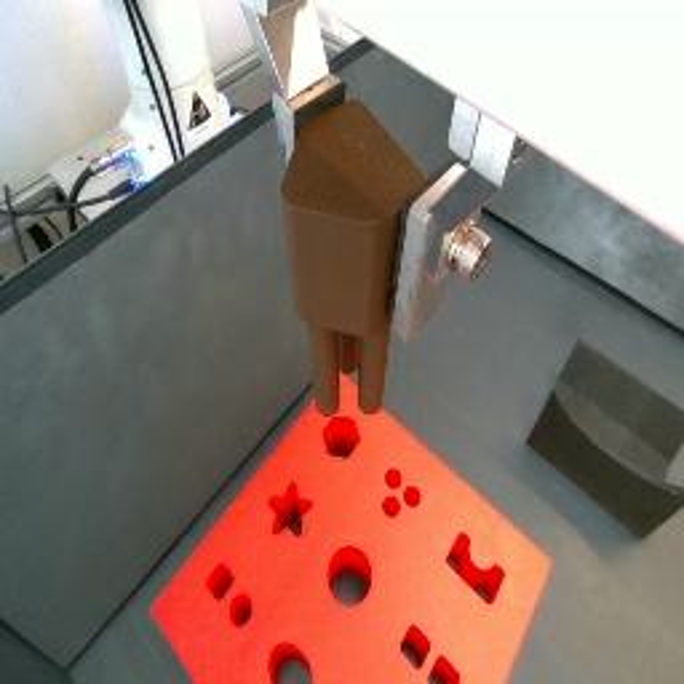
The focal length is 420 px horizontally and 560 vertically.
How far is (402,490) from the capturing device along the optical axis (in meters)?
0.37

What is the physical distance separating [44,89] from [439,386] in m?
0.78

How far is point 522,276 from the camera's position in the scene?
563mm

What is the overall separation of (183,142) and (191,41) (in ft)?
0.30

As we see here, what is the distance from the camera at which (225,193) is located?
1.403 feet

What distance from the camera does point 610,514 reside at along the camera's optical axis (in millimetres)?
406

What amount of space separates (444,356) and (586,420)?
15.8 cm

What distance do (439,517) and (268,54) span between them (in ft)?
1.03

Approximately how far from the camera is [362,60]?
523 millimetres

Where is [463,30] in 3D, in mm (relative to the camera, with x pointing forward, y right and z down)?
(79, 25, -45)

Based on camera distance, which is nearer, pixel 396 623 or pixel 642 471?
pixel 396 623

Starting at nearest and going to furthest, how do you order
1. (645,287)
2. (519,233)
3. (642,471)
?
(642,471), (645,287), (519,233)

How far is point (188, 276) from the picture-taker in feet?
1.34

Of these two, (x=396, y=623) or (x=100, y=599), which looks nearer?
(x=396, y=623)

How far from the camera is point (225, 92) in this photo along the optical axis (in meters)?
0.89

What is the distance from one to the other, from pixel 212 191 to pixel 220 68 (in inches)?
23.51

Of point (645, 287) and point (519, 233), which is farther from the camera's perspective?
point (519, 233)

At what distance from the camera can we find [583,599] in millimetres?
370

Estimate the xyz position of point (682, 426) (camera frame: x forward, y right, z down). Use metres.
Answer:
(0.416, 0.350, 0.061)

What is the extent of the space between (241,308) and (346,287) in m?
0.32

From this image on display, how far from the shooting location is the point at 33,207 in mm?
697

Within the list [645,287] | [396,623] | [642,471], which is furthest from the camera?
[645,287]

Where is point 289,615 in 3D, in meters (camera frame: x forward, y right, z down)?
(0.324, -0.034, 0.158)
